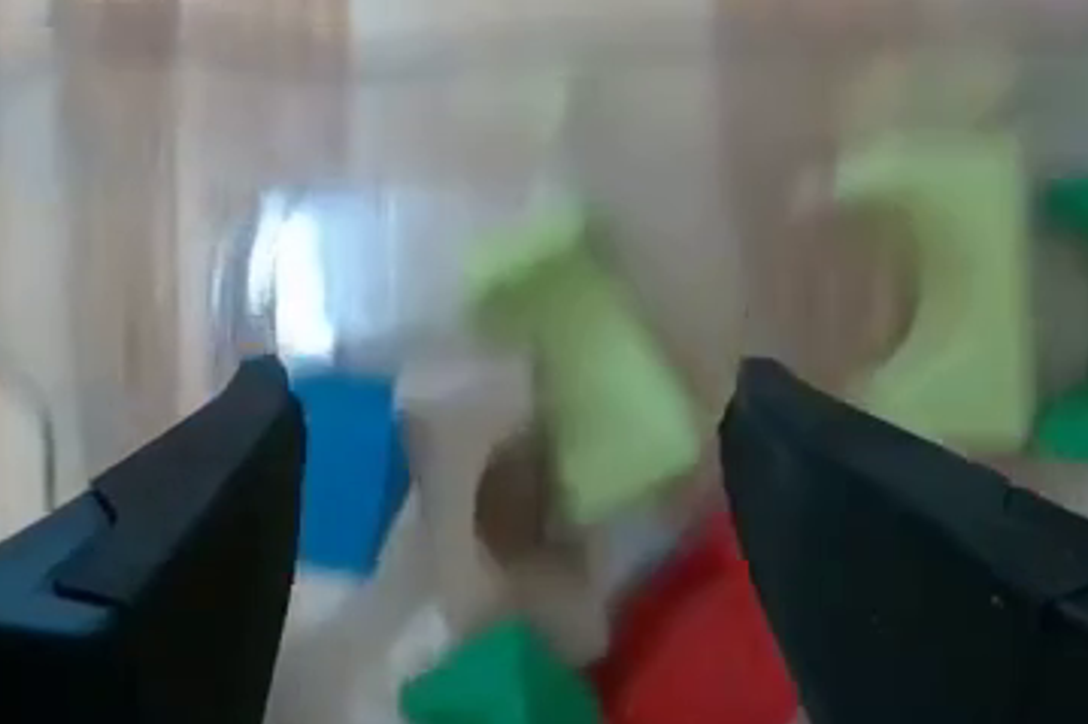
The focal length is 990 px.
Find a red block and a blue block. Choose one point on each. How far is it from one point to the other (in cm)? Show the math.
Red block: at (689, 677), depth ≈ 18.5 cm
Blue block: at (359, 464), depth ≈ 17.8 cm
Gap in the image plane ≈ 7.5 cm
Depth gap = 18.5 − 17.8 = 0.7 cm
Straight-line distance = √(gap in the image plane² + depth gap²) = √(7.5² + 0.7²) = 7.5 cm
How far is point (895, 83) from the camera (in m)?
0.227
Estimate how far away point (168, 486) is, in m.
0.074
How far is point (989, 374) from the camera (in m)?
0.191
